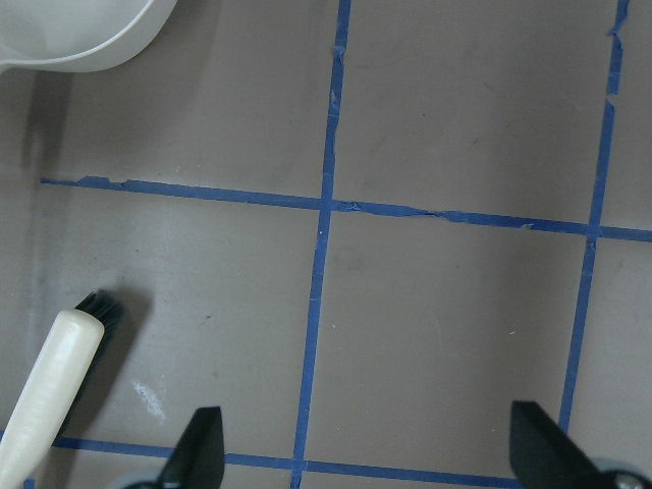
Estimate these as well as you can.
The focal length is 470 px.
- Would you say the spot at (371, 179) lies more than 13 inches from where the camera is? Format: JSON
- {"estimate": true}
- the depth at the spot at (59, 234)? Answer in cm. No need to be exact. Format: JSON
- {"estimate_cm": 42}
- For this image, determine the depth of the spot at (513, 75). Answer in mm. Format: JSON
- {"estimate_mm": 406}
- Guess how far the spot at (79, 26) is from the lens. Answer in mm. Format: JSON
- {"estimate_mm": 401}
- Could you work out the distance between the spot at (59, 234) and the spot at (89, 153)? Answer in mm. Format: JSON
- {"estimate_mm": 76}
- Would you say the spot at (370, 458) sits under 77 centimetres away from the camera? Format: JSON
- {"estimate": true}
